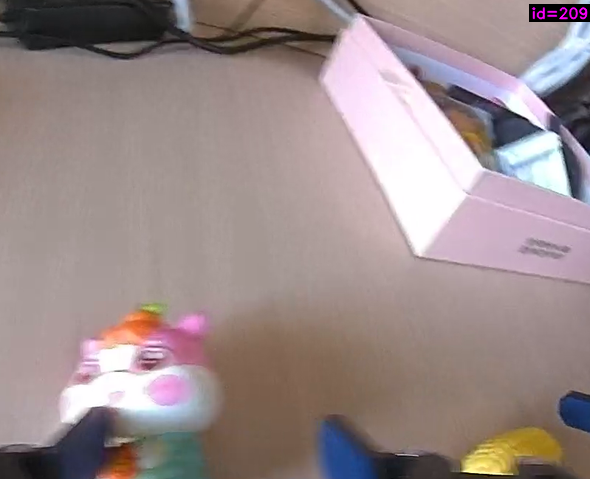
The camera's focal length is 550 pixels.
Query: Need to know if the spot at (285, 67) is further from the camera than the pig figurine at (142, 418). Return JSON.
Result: {"answer": true}
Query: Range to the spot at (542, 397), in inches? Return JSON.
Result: {"answer_in": 11.1}
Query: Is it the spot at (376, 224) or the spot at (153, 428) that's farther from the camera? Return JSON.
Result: {"answer": "spot at (376, 224)"}
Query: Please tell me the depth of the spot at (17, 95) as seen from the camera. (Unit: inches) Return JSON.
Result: {"answer_in": 11.1}
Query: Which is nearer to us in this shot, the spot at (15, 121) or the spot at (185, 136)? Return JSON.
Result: {"answer": "spot at (15, 121)"}
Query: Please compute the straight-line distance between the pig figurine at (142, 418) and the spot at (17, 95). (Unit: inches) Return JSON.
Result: {"answer_in": 9.2}
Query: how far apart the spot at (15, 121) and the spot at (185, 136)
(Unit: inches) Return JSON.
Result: {"answer_in": 3.8}
